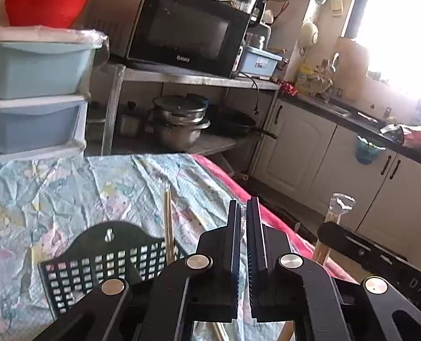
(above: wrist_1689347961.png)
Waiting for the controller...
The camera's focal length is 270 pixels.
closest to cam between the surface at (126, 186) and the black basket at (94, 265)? the black basket at (94, 265)
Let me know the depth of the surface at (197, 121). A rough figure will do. around 111 cm
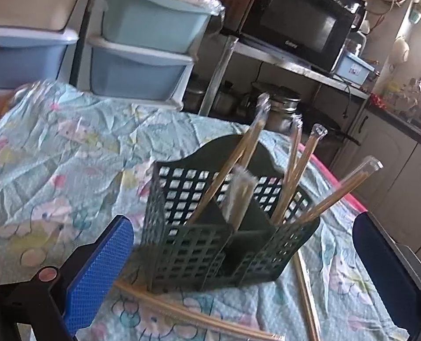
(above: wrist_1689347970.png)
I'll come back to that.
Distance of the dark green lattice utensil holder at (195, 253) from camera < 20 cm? no
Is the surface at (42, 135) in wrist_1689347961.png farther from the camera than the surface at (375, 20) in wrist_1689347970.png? no
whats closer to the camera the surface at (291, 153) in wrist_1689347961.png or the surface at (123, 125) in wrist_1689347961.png the surface at (123, 125) in wrist_1689347961.png
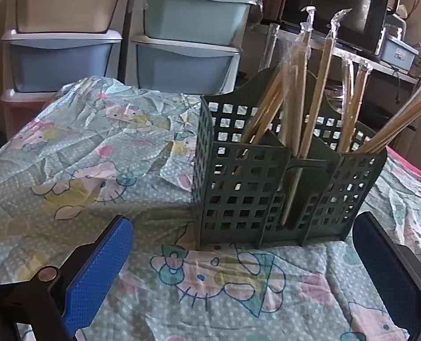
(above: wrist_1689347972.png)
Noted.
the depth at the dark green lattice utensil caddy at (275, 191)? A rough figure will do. around 22 cm
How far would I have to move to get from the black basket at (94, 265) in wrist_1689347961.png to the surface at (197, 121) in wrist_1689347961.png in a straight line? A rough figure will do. around 90 cm
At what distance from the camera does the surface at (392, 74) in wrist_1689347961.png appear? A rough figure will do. around 165 cm
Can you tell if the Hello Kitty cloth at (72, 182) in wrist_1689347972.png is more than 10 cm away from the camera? yes
